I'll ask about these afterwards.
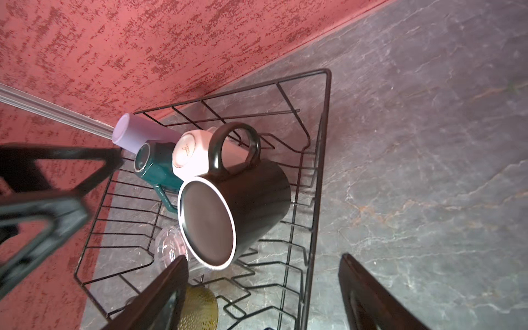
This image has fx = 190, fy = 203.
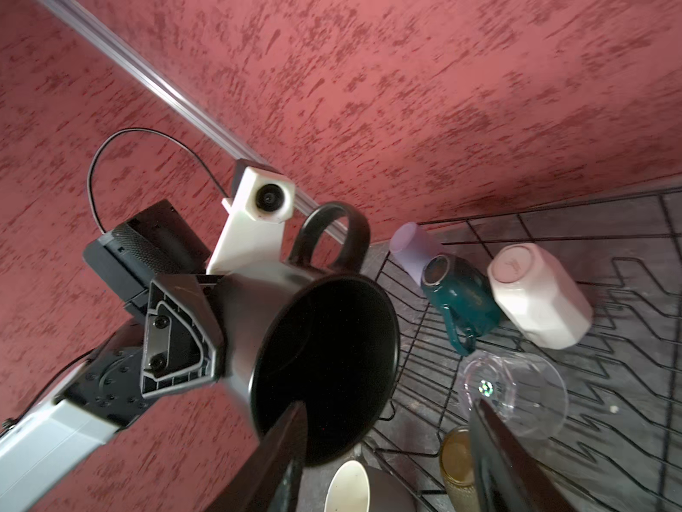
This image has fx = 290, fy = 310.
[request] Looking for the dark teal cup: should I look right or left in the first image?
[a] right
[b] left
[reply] [b] left
